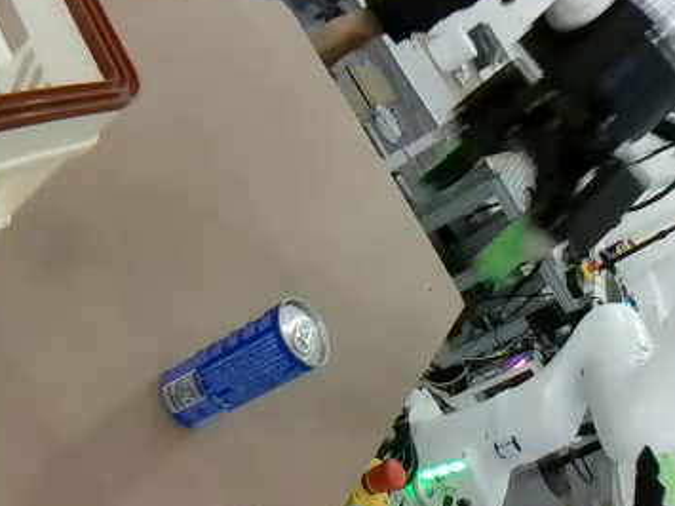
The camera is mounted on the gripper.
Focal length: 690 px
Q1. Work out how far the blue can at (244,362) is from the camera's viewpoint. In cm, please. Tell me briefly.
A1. Roughly 47.1cm from the viewpoint.

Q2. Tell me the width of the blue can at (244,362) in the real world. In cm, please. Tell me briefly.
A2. Approximately 4.9cm.

